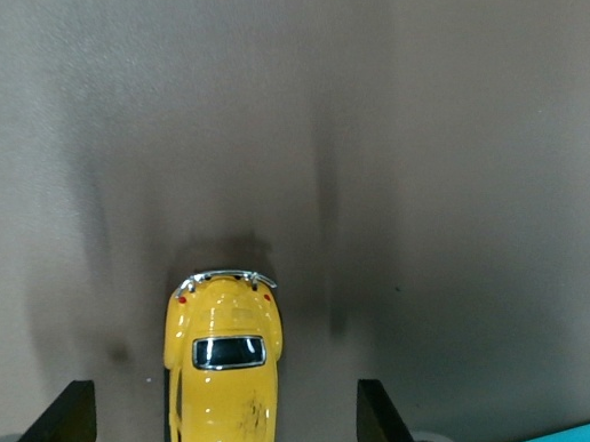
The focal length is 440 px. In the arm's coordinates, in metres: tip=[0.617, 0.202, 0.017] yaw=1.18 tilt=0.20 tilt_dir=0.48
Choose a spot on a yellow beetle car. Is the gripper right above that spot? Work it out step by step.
Yellow beetle car: at (223, 380)
Going straight down, the gripper lands at: (227, 388)
Error right in the picture ≈ -0.002 m
Error up in the picture ≈ 0.013 m
Picture right, in the arm's axes = (cos(yaw), sin(yaw)) = (cos(1.18), sin(1.18)) = (0.381, 0.925)
Picture up, in the arm's axes = (-sin(yaw), cos(yaw)) = (-0.925, 0.381)
Move = error right · picture right + error up · picture up = -0.002 · (0.381, 0.925) + 0.013 · (-0.925, 0.381) = (-0.013, 0.003) m
Target = tip + move = (0.617, 0.202) + (-0.013, 0.003) = (0.604, 0.205) m
Distance to move = √((-0.013)² + 0.003²) = 0.013 m
Lined up (within 0.02 m)? 0.013 < 0.02, so yes
